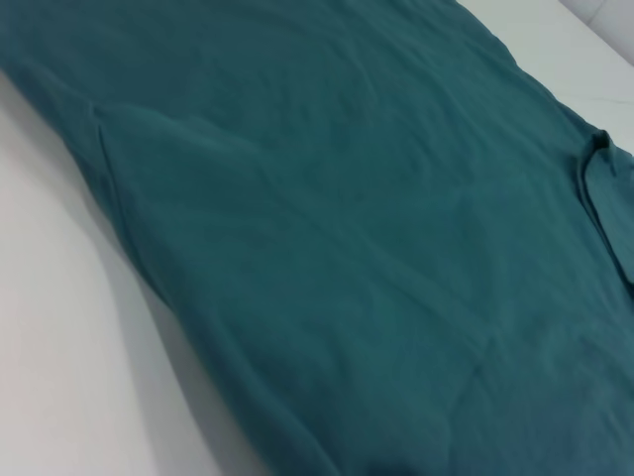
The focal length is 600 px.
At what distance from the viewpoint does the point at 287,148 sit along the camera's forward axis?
1.125 ft

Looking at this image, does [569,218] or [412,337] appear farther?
[569,218]

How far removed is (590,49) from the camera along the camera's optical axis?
2.684 feet

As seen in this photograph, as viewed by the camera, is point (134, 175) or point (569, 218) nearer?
point (134, 175)

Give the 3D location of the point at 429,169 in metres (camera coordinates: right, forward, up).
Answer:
(0.078, 0.397, 0.048)

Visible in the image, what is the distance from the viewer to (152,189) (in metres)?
0.269

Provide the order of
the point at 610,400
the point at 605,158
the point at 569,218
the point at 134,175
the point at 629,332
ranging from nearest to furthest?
1. the point at 134,175
2. the point at 610,400
3. the point at 629,332
4. the point at 569,218
5. the point at 605,158

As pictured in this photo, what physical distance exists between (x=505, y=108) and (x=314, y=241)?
0.997 ft

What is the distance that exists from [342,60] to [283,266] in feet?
0.763

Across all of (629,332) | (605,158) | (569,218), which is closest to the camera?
(629,332)

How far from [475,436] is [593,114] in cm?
48.8

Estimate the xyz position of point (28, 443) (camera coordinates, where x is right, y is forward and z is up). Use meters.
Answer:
(-0.086, 0.185, -0.061)

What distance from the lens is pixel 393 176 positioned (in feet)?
1.224

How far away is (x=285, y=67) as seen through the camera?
0.409 meters

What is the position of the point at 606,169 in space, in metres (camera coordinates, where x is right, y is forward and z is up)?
(0.250, 0.516, 0.062)

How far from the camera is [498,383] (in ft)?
0.935

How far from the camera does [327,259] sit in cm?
29.1

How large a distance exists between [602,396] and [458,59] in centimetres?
34.0

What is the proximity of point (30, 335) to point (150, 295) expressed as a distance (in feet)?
0.154

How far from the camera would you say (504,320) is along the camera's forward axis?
0.320 meters

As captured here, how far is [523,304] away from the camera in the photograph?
337mm

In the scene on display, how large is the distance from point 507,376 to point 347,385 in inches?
3.71
